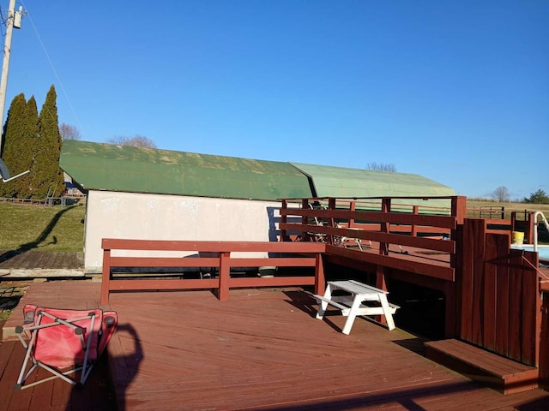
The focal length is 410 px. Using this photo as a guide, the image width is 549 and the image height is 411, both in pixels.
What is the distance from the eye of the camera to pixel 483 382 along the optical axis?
12.2 ft

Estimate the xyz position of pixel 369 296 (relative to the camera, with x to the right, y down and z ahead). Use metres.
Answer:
(1.20, 1.16, 5.24)

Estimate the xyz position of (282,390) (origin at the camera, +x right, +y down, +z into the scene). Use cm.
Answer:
(7, 156, 347)

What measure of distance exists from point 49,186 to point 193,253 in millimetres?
19723

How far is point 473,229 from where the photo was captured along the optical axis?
434 cm

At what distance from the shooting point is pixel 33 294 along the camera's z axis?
21.2ft

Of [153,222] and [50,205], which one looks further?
[50,205]

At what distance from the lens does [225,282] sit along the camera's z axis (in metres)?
6.83

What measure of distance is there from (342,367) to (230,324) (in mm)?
1889

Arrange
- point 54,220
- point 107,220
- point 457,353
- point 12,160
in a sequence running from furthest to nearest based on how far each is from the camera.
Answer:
1. point 12,160
2. point 54,220
3. point 107,220
4. point 457,353

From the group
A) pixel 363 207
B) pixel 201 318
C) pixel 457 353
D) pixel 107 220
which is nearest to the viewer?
pixel 457 353

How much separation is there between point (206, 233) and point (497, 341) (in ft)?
21.6

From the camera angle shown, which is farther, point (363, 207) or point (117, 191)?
point (363, 207)

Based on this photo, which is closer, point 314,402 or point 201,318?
point 314,402

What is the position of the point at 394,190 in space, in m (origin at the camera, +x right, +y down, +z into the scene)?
(3.48, -0.44, 12.03)

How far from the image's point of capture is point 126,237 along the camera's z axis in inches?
338

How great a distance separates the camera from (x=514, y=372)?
3516 millimetres

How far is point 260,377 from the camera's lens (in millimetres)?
3785

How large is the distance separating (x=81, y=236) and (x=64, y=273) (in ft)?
34.1

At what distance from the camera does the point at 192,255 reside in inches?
364

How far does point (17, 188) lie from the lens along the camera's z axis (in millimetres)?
23797

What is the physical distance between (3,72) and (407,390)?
997cm

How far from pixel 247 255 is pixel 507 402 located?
6.80 metres
